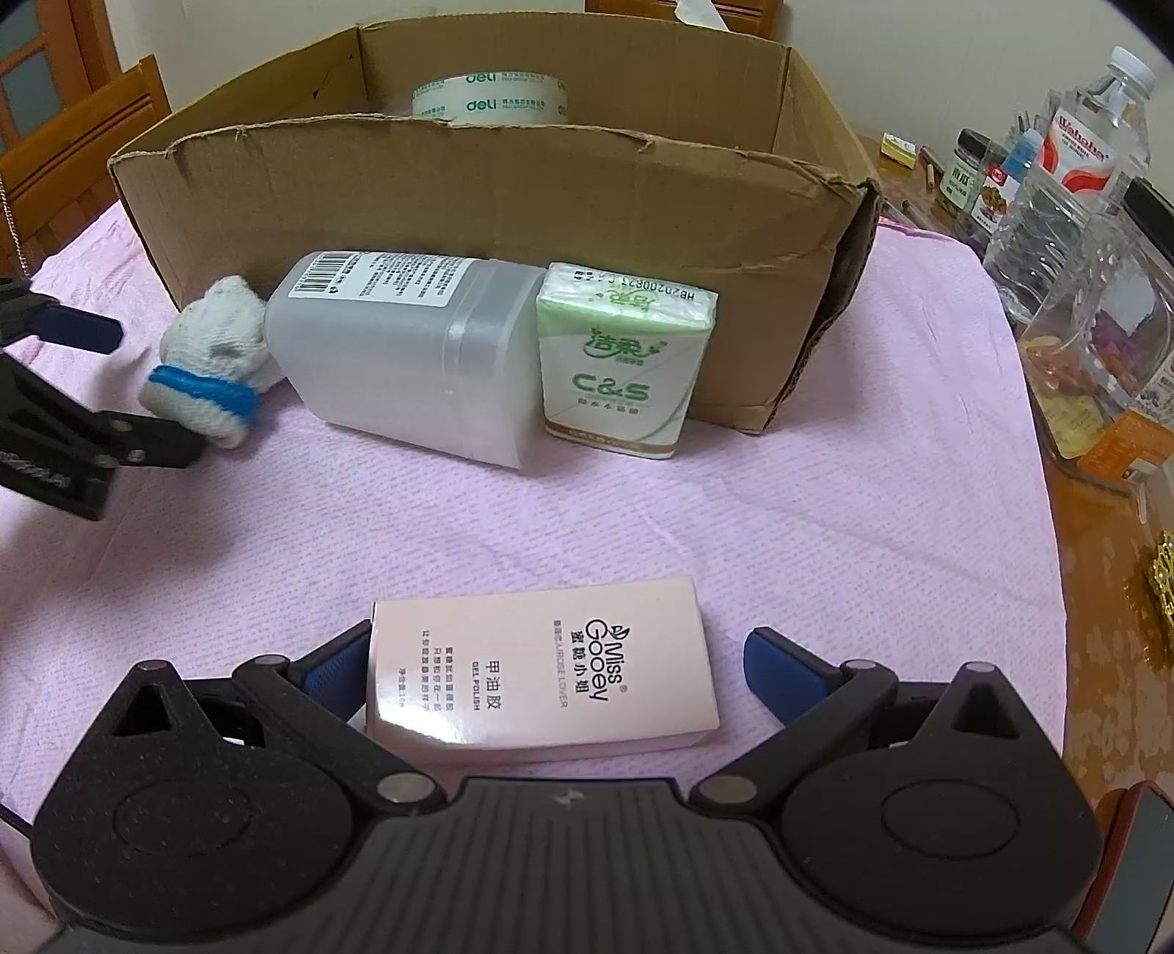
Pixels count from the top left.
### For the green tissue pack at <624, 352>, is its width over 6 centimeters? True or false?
False

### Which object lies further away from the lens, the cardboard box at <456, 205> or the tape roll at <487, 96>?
The tape roll sits farther back.

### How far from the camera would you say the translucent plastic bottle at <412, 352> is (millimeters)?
It's 138 millimeters away.

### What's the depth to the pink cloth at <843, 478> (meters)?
I'd say 0.181 meters.

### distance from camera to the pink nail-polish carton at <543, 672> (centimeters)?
11.8 centimeters from the camera.

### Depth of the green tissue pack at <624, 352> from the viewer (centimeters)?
It's about 14.1 centimeters away.

